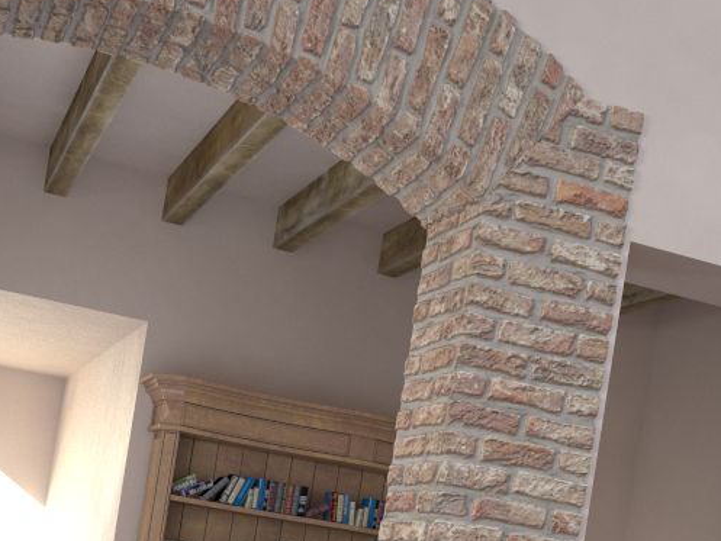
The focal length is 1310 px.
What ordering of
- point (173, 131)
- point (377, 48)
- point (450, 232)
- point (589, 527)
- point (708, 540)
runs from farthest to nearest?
point (589, 527) → point (708, 540) → point (173, 131) → point (450, 232) → point (377, 48)

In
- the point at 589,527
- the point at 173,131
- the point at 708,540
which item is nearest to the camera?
the point at 173,131

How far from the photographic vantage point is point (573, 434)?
3520mm

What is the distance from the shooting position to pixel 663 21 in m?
3.82

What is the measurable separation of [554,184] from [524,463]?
2.43 ft

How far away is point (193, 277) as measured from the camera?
6.25 meters

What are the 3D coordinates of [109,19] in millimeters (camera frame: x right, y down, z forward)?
(-613, -593, 3441)

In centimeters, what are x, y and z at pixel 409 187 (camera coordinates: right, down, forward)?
(14, -22, 378)

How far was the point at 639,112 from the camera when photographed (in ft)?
12.3

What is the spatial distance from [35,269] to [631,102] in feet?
10.4

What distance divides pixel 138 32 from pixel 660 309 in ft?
13.9

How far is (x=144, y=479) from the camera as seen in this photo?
6.00m

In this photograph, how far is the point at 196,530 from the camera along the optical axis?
6.00 m

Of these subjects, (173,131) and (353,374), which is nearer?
(173,131)

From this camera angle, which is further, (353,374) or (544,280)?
(353,374)

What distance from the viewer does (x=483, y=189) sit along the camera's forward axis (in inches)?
139

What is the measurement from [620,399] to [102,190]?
2822mm

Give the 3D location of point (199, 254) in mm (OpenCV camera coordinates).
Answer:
(-746, -63, 6279)

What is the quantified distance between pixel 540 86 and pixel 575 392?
0.80 m

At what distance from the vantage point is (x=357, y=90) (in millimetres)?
3461

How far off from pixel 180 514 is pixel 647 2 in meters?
3.26

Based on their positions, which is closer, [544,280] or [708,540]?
[544,280]

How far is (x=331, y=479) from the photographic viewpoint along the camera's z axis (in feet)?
20.6
